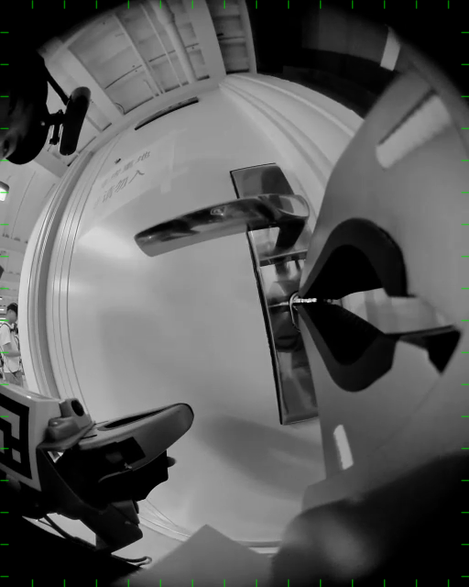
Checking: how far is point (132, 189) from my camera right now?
21 cm.
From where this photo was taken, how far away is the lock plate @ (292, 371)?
13 cm.
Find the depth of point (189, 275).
16 cm.
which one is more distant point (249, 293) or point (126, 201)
Point (126, 201).
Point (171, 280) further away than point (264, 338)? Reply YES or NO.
YES.
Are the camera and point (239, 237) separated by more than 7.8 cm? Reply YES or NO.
YES.
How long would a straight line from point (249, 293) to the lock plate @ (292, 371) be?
9 cm.
